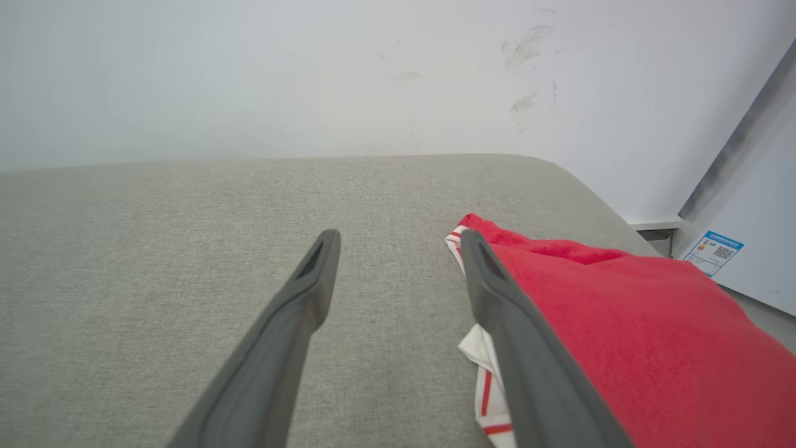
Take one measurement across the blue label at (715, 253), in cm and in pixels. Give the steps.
Real size ≈ 8.7 cm
Edges: (700, 239), (726, 263)
Size in pixels = √((726 − 700)² + (263 − 239)²) = 35 px
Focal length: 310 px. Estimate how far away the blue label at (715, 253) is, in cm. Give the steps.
Distance from the camera = focal length × real size / size in pixels = 310 × 8.7 / 35 = 77.1 cm
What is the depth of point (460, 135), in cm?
57.6
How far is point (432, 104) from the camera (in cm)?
53.6
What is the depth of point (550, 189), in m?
0.350
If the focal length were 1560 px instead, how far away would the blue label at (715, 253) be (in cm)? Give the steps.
Distance from the camera = focal length × real size / size in pixels = 1560 × 8.7 / 35 = 387.8 cm
